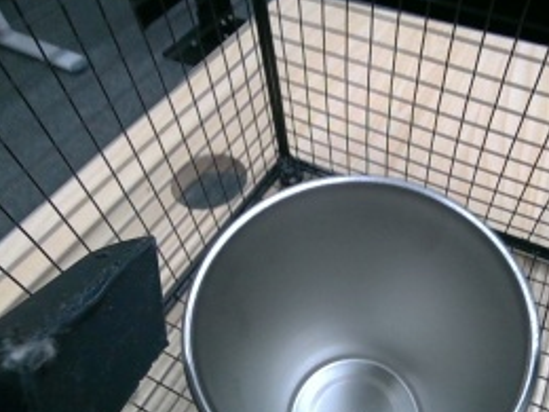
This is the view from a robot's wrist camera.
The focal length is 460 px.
Comparing how far the spot at (199, 222) and the spot at (182, 119) are from the camera, the farther is the spot at (182, 119).
In camera coordinates, the spot at (153, 406) has a depth of 22.5 centimeters.
Going straight from the spot at (22, 45) to the dark round disc near (210, 180) covers 165.9 centimeters.
The distance of the spot at (419, 258) from the spot at (182, 119) is about 26.1 centimeters.
The dark round disc near (210, 180) has a depth from the camera of 31.1 centimeters.
The spot at (419, 258) appears at a camera distance of 14.7 centimeters.
distance from the spot at (153, 406) to the spot at (271, 172) is roughly 15.2 centimeters
The camera sees the spot at (398, 91) at a depth of 35.4 centimeters.
